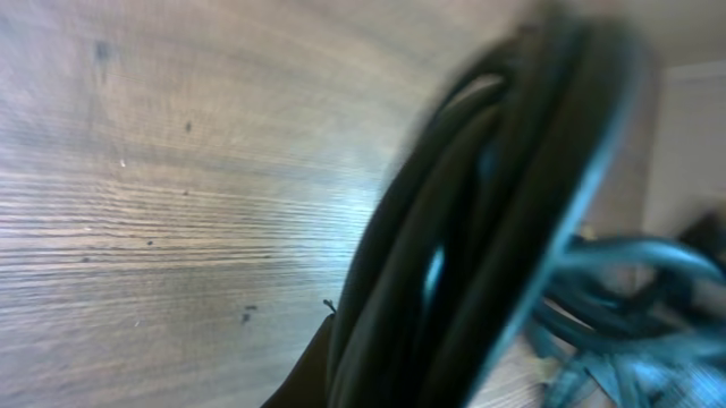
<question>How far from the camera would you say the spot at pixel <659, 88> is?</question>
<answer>0.717 meters</answer>
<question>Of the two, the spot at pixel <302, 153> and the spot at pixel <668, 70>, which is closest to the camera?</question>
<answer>The spot at pixel <302, 153></answer>
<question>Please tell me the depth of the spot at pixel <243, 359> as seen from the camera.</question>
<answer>0.217 meters</answer>
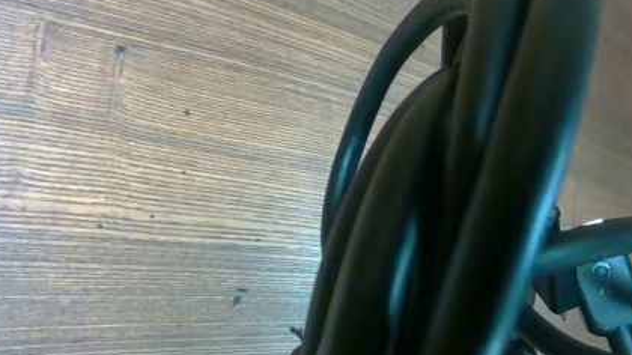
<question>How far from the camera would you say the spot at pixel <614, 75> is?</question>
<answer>0.543 meters</answer>
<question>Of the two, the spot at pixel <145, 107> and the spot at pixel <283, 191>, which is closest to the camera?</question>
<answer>The spot at pixel <145, 107></answer>
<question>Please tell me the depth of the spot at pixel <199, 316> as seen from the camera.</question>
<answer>0.277 meters</answer>
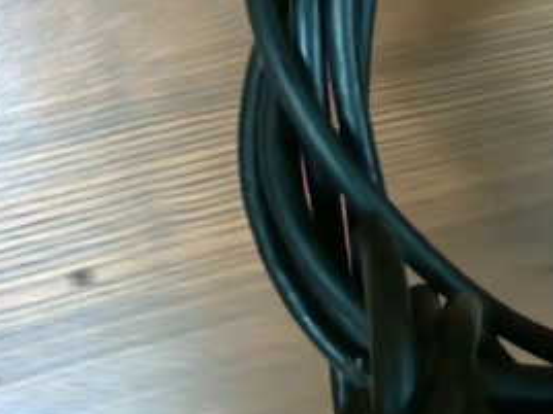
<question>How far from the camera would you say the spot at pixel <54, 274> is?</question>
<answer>0.205 meters</answer>
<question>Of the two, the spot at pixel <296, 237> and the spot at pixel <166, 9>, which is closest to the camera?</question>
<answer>The spot at pixel <296, 237></answer>
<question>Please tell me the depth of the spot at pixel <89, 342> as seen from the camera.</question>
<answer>0.213 meters</answer>
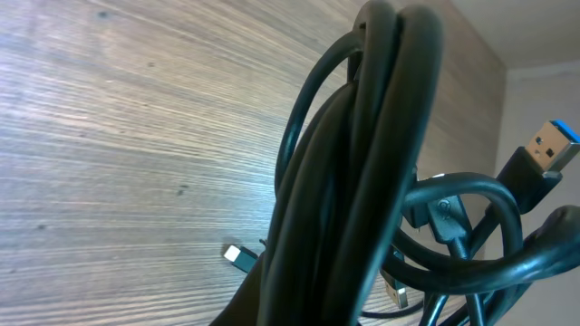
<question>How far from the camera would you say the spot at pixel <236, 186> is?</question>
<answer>0.302 meters</answer>
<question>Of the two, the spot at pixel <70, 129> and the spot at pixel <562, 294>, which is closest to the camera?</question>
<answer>The spot at pixel <70, 129></answer>
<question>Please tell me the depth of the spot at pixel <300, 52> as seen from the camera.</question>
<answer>0.344 meters</answer>
